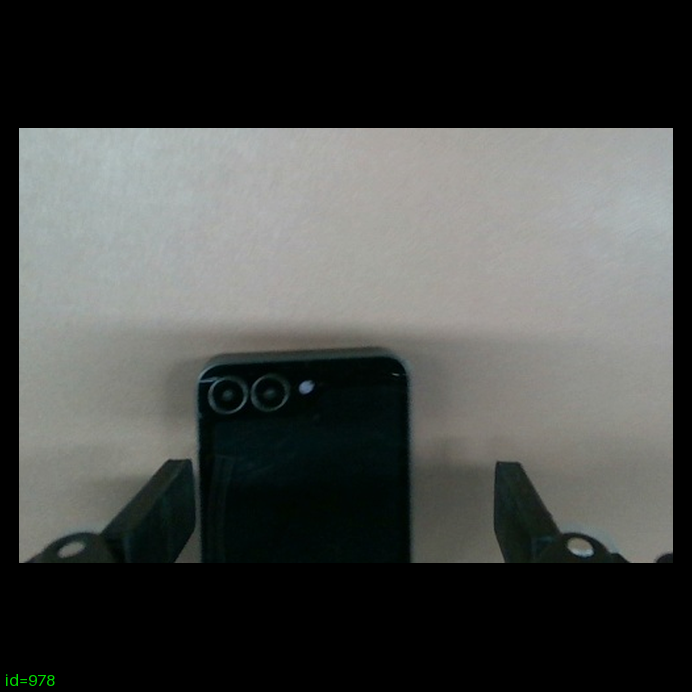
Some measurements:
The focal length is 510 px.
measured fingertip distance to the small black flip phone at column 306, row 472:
1.9 cm
